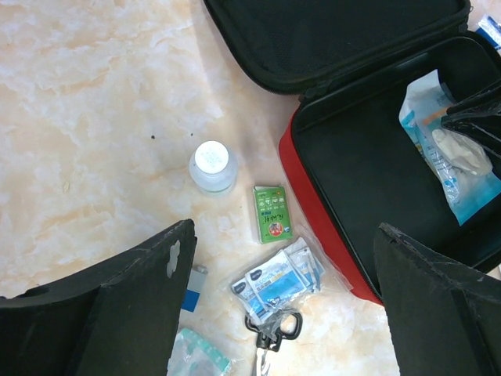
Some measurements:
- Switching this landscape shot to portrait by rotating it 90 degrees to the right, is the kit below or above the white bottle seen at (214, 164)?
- below
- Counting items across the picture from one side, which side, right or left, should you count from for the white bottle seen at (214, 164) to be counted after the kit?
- right
